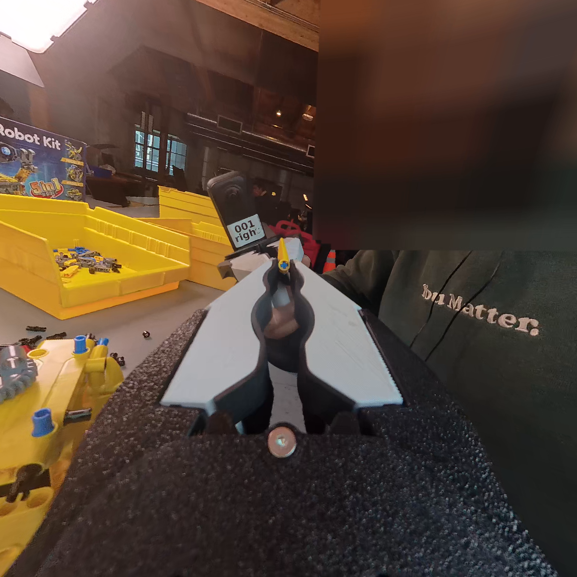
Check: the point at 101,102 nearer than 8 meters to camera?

yes

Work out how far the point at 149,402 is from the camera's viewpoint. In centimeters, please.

approximately 6.3 centimeters

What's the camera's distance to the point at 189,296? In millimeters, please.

approximately 446 millimeters

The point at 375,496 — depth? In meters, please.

approximately 0.045 meters

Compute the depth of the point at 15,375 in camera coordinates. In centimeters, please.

approximately 9.7 centimeters

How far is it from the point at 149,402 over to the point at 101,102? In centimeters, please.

approximately 522.1 centimeters

